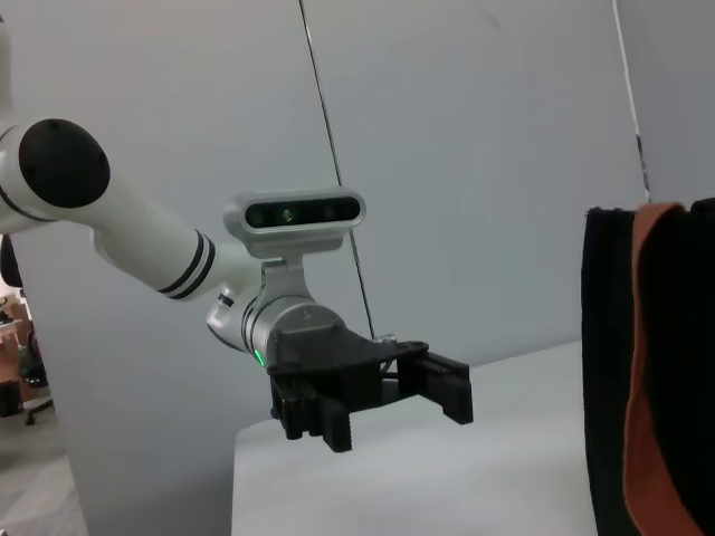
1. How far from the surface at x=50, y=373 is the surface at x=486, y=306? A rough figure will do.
Best guess: 22 inches.
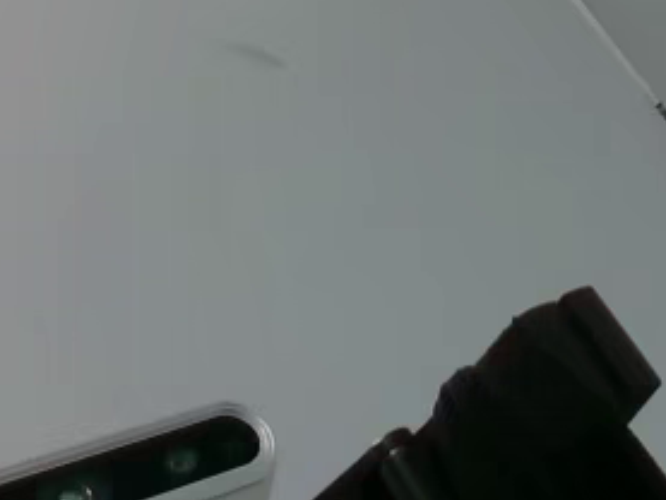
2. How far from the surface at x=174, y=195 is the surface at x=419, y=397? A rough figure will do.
Best guess: 7 inches.
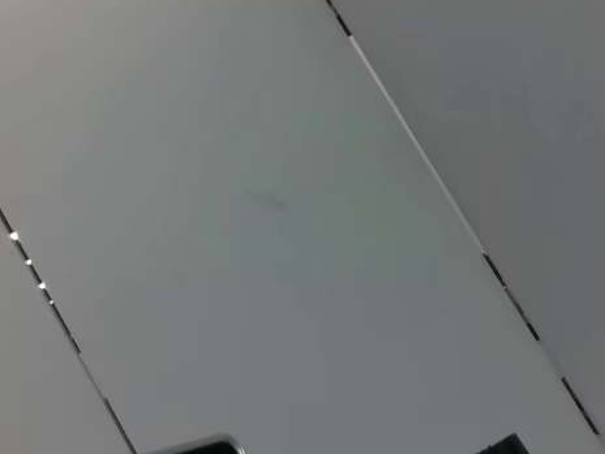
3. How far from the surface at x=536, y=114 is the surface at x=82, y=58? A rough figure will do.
Best guess: 17 inches.
